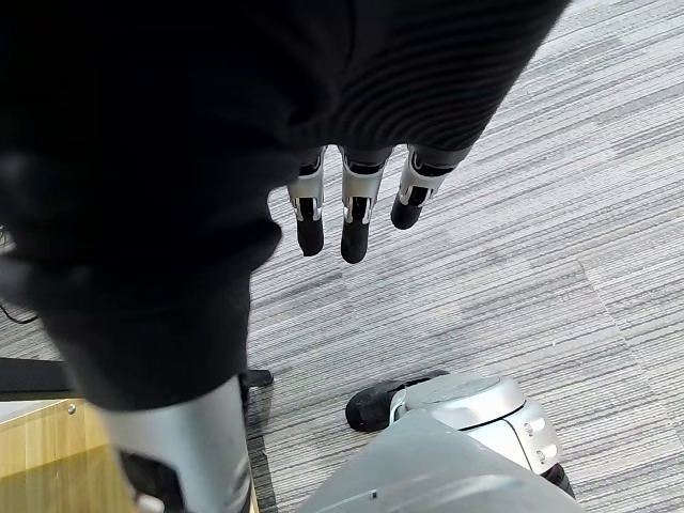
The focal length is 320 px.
Prompt: Distance, the surface at (504, 195) to the surface at (521, 198)?
Response: ~1.0 inches

Prompt: Distance, the surface at (327, 468) to the surface at (277, 185)?
Response: ~21.4 inches

Prompt: Distance, the surface at (528, 472) to the surface at (524, 152)?
Response: ~22.0 inches

Prompt: The surface at (277, 185) — depth?
Response: ~2.4 inches

Prompt: Can you see whether the surface at (528, 472) or the surface at (327, 468) is farther from the camera?
Response: The surface at (327, 468)

